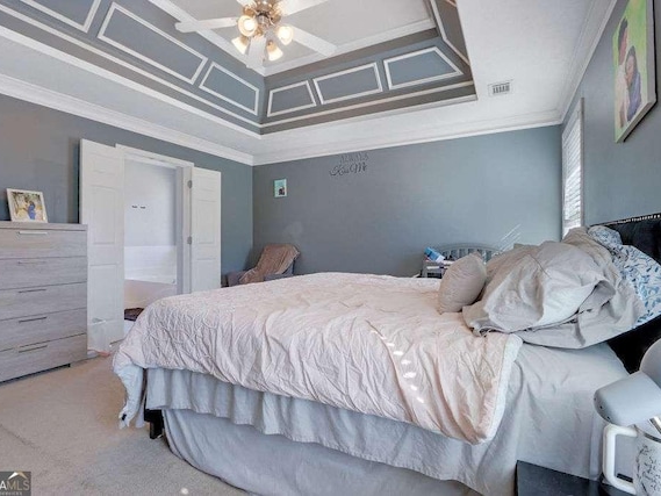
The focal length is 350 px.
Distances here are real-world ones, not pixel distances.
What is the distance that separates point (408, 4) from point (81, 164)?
10.9 ft

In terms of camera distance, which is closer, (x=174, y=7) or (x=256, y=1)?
(x=256, y=1)

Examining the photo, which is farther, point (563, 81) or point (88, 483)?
point (563, 81)

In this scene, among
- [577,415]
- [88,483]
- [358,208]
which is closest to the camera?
[577,415]

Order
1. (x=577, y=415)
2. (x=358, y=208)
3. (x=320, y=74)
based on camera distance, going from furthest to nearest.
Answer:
1. (x=358, y=208)
2. (x=320, y=74)
3. (x=577, y=415)

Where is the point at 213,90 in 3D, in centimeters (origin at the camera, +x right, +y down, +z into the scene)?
(-126, -169, 372)

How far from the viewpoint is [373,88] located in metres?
3.74

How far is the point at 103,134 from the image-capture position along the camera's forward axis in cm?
366

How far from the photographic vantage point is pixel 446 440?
1.14 metres

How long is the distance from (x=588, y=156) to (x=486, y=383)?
2.25 metres

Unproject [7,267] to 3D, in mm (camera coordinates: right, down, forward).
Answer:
(-2491, 153, 2664)

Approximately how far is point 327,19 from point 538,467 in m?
3.50

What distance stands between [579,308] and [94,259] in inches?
156

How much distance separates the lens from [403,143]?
4.42m

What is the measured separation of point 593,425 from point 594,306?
39 cm

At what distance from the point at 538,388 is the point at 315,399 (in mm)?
731

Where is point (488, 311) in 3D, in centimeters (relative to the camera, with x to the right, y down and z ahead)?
(57, 23, 125)

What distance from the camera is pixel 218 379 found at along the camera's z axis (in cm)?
156

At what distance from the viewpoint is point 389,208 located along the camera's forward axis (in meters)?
4.52

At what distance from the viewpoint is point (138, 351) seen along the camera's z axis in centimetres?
173

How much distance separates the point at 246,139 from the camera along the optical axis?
4631 millimetres

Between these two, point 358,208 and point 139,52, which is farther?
point 358,208

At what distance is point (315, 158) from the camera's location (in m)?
5.01
